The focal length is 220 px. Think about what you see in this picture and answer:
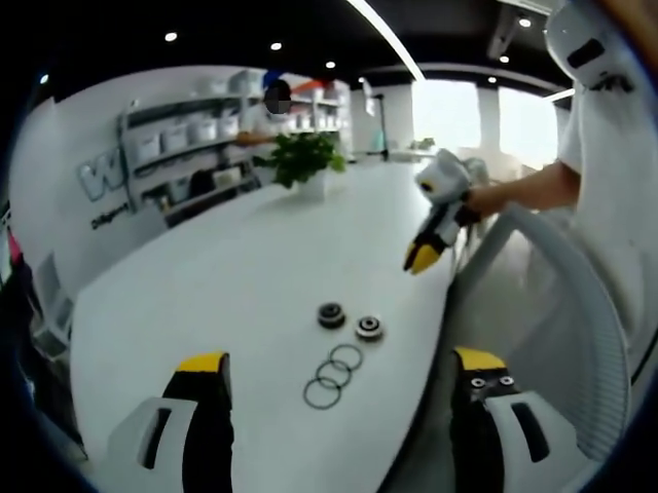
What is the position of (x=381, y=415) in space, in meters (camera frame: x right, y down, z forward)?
(0.050, 0.180, 0.189)

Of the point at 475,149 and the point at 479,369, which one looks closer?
the point at 479,369

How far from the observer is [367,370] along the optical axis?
246mm

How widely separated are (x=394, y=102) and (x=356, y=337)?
5802 mm

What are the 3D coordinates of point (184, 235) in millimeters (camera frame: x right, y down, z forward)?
(-638, -71, 760)

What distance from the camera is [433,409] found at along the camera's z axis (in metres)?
0.187

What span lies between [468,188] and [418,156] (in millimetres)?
3245

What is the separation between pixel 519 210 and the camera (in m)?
0.231

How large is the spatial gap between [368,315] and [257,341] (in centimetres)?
17.2

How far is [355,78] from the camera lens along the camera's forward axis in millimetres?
4146

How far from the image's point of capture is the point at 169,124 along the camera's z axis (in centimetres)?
166.7

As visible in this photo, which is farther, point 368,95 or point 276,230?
point 368,95

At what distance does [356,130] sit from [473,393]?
5.716 meters

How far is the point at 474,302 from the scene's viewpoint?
0.281 metres

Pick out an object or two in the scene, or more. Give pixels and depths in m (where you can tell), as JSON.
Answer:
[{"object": "wheels", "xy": [369, 328], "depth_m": 0.285}, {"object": "rings", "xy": [331, 375]}]

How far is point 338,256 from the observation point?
19.68 inches

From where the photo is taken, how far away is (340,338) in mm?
296

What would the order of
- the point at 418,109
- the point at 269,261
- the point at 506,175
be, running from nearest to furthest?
the point at 269,261 < the point at 506,175 < the point at 418,109
